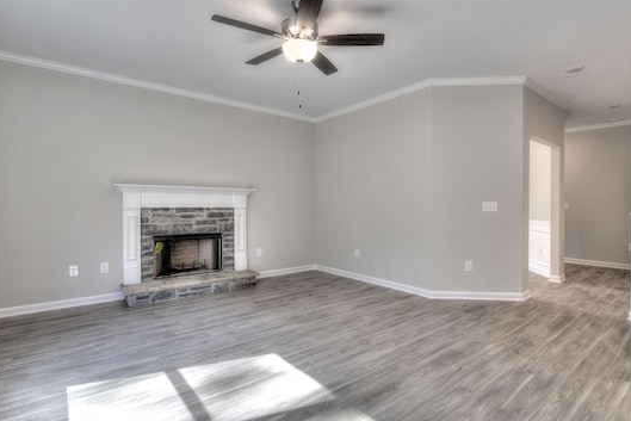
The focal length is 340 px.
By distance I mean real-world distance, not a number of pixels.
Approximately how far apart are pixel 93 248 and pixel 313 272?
10.6ft

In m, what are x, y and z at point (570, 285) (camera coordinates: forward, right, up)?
(4.83, 3.84, -1.13)

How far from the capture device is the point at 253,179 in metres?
5.60

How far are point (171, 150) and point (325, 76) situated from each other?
2.37 meters

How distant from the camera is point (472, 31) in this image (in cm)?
302

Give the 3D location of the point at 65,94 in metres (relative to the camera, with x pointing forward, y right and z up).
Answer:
(4.16, -2.91, 1.36)

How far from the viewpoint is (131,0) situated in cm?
277

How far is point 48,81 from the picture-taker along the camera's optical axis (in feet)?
13.4

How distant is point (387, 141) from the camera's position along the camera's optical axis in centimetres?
493

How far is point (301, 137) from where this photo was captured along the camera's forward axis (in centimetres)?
614

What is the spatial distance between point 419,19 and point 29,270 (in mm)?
4794

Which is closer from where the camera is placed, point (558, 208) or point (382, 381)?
point (382, 381)

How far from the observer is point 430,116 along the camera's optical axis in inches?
170

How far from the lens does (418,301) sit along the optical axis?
13.7 ft

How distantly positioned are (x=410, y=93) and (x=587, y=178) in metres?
4.57

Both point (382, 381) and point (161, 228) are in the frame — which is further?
point (161, 228)

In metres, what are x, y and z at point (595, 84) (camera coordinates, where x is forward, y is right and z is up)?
(4.10, 3.62, 1.63)

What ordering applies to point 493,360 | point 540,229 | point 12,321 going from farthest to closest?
point 540,229
point 12,321
point 493,360

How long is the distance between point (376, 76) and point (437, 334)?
3066 millimetres

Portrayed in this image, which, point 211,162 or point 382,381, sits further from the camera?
point 211,162

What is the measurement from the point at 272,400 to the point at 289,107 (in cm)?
455

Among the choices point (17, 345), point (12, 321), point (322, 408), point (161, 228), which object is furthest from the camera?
point (161, 228)

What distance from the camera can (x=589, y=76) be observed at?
12.8 feet
